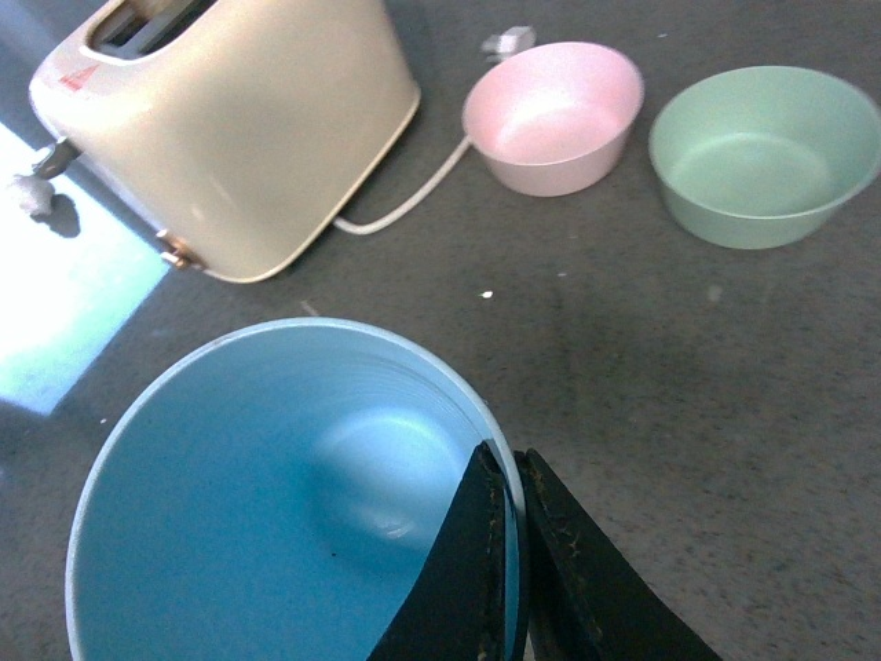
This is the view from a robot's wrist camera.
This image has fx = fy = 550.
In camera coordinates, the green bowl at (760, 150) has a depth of 35 cm.
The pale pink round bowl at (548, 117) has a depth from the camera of 41 cm.
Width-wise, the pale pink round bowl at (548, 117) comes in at 11 cm.
